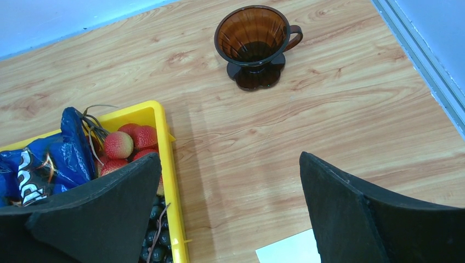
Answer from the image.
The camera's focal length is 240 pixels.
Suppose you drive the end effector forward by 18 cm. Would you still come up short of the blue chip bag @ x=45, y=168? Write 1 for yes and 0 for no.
0
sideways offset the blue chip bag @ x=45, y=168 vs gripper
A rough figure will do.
Left: 24 cm
